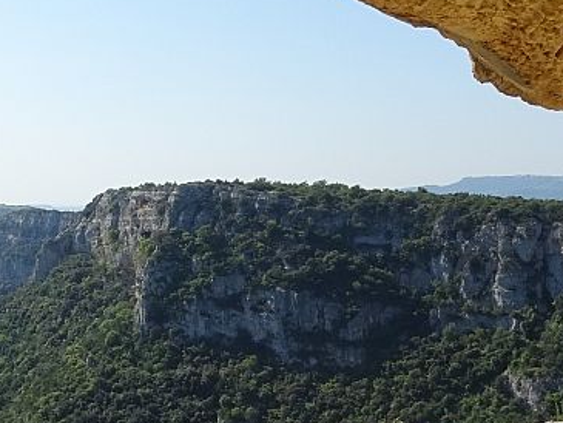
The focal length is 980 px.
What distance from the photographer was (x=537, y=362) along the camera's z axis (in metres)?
31.7

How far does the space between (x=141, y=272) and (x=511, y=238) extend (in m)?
16.5

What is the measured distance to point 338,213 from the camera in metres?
43.1

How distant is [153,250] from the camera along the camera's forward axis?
145 ft

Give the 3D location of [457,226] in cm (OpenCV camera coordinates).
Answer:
(697, 67, 4039)

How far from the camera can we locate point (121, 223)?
5189 cm

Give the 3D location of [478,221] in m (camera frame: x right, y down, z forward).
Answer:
(7.68, 0.48, 39.65)

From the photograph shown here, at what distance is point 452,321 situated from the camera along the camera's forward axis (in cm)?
3745

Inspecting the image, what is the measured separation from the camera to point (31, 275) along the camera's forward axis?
62.0 m

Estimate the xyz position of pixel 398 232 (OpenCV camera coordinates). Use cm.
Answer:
(480, 94, 4173)

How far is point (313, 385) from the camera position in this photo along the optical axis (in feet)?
119

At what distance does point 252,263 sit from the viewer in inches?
1665

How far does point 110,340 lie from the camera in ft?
136
